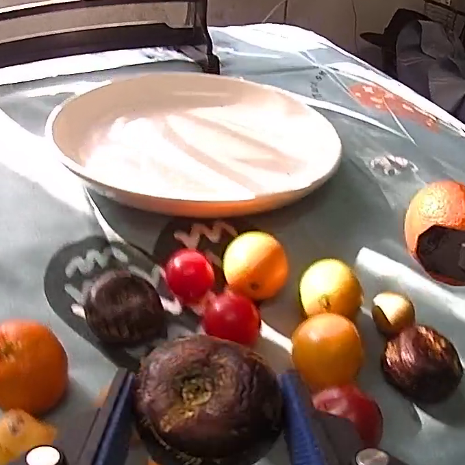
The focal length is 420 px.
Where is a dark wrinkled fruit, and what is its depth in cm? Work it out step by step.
Pixel: (207, 400)
Endpoints: (135, 411), (281, 400)
Size in pixels = √((281 − 135)² + (411 − 400)²) = 146 px
Real size ≈ 3.9 cm
Distance from the camera = focal length × real size ÷ size in pixels = 420 × 3.9 ÷ 146 = 11.2 cm
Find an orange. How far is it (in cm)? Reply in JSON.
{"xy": [21, 363], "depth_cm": 17.1}
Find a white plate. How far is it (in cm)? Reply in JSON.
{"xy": [185, 144], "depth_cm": 36.8}
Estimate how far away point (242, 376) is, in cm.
10.9
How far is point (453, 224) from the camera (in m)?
0.140
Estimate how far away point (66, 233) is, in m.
0.281
